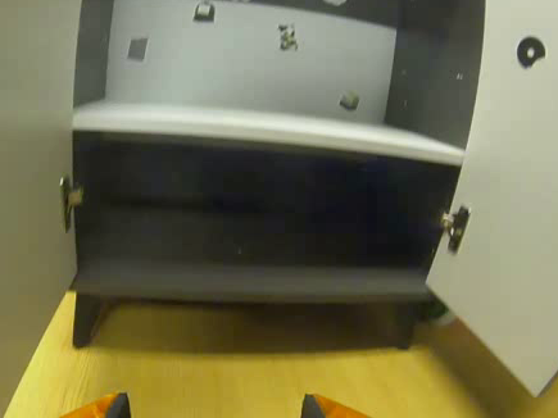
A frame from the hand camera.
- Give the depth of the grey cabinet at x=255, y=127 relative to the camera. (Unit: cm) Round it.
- 39 centimeters
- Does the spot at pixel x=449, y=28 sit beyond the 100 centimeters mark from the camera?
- No
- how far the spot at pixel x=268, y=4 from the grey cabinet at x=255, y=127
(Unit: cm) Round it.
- 35 centimeters
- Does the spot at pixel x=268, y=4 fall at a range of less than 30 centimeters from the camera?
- No
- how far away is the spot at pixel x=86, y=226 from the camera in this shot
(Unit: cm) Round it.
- 48 centimeters
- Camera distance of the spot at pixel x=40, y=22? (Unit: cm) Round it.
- 24 centimeters
